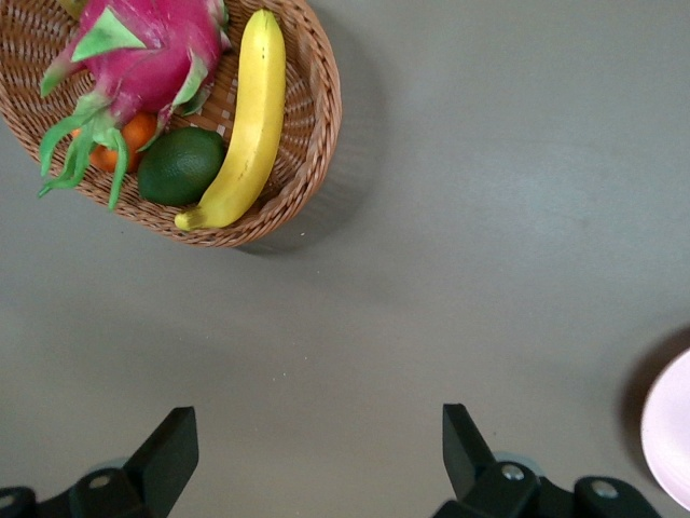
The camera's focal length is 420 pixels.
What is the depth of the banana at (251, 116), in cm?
35.7
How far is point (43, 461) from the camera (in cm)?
53.2
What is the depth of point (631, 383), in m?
0.399
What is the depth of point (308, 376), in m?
0.454
